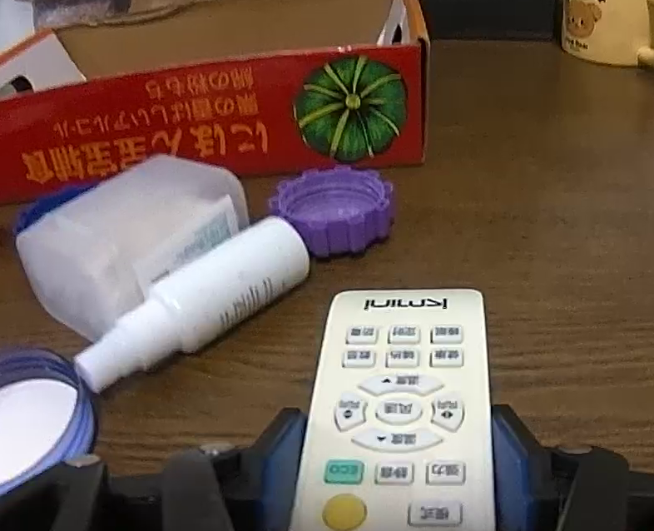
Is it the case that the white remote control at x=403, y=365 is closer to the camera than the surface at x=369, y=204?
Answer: yep
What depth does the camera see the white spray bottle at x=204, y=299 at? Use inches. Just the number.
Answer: 8.7
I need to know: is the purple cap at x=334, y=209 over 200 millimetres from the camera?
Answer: yep
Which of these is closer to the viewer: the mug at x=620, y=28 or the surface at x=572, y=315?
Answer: surface at x=572, y=315
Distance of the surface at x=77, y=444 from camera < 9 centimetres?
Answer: nope
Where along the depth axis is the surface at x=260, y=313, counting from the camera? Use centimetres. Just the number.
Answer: 24.5
